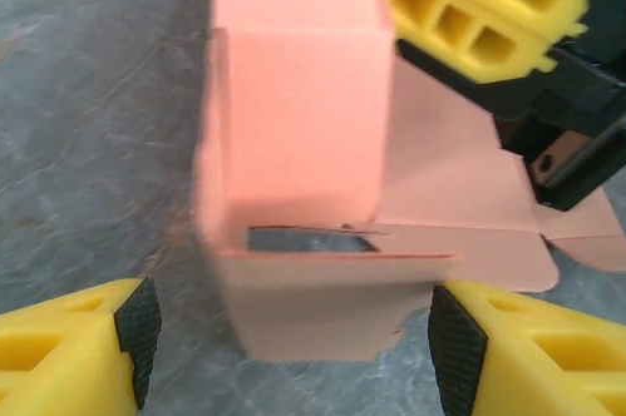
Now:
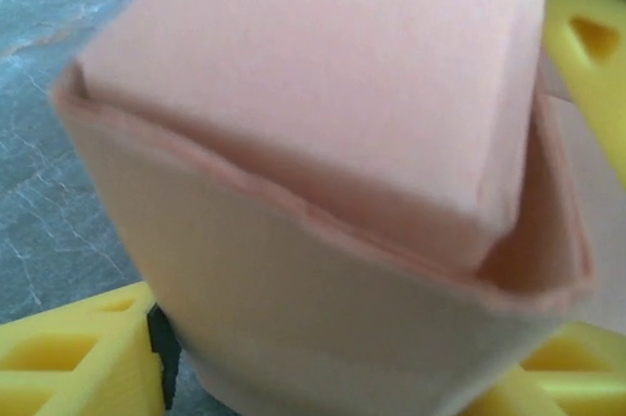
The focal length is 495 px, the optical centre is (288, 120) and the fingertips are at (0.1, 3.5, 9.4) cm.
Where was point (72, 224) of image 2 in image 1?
[16, 256]
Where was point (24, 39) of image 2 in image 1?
out of view
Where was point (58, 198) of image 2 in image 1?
[2, 230]
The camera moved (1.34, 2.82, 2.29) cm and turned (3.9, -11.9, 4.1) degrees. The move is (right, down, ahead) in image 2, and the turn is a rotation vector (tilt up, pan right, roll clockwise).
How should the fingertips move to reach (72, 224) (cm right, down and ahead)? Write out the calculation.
Match in image 1: (16, 256)
Lens distortion: small
Without the rotation = (16, 256) rotated by (-3.9, 11.9, -4.1) degrees = (144, 295)
Parallax in x = 144 - 72 = 72 px
Pixels from centre = 144 - 288 = -144 px
Depth = (focal length * move right - pixels from centre * move ahead) / parallax = (495 * 1.34 - (-144) * 2.29) / 72 = (663.3 - (-329.76)) / 72 = 993.06 / 72 = 13.8 cm
Right of the camera = (x - centre x) * depth / focal length = (72 - 288) * 13.8 / 495 = -6.0 cm
Down from the camera = (y - centre y) * depth / focal length = (224 - 120) * 13.8 / 495 = 2.9 cm
From the fingertips = (right, down, depth) - fingertips = (-6.0, 2.9, 13.8) - (0.1, 3.5, 9.4) = (-6.1, -0.6, 4.4) cm
Would closing now pinch that exact spot? no
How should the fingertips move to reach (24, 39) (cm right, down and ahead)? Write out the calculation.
Match in image 1: out of view, so can't triangulate
Estimated depth ≈ 18.3 cm
Right of the camera = (x - centre x) * depth / focal length = (24 - 288) * 18.3 / 495 = -9.8 cm
Down from the camera = (y - centre y) * depth / focal length = (39 - 120) * 18.3 / 495 = -3.0 cm
From the fingertips = (right, down, depth) - fingertips = (-9.8, -3.0, 18.3) - (0.1, 3.5, 9.4) = (-9.9, -6.5, 8.9) cm
Would closing now pinch that exact spot? no
